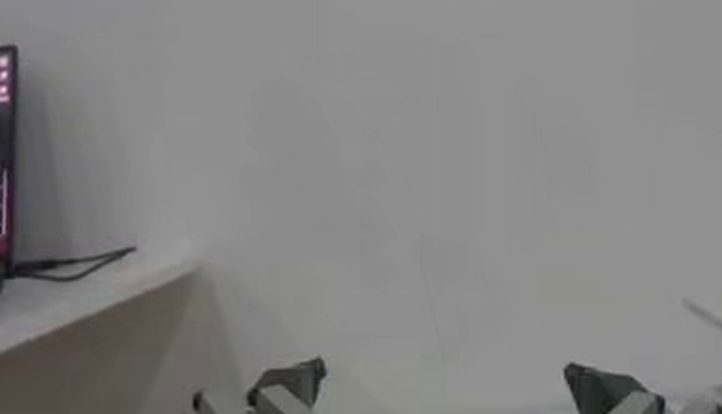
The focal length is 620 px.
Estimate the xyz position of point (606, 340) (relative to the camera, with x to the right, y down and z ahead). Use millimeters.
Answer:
(263, 142, 634)

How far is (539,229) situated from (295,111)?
0.291 metres

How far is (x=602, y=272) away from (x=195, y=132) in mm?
468

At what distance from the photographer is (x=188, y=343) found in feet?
2.373

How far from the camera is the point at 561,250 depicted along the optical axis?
2.088ft

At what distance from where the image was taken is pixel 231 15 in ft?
2.255

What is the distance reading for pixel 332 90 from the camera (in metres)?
0.671

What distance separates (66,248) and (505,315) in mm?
505

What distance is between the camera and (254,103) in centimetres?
68.8

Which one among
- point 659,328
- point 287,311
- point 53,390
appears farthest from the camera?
point 53,390

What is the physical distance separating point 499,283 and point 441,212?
0.324 ft

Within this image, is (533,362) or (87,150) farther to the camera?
(87,150)

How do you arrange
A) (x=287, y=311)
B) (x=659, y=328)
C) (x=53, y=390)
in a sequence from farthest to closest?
(x=53, y=390) → (x=287, y=311) → (x=659, y=328)

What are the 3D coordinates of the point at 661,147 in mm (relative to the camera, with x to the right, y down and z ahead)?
(310, -62, 611)

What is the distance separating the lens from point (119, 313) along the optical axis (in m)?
0.733

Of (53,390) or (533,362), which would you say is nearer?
(533,362)

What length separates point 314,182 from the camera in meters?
0.682

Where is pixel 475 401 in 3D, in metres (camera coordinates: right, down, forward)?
(0.126, 0.215, 0.665)

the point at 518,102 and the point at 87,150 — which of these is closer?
the point at 518,102

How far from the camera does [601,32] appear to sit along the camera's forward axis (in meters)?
0.615

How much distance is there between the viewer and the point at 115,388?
744mm

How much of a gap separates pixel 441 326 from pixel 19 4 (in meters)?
0.594

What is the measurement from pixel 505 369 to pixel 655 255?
0.660 ft
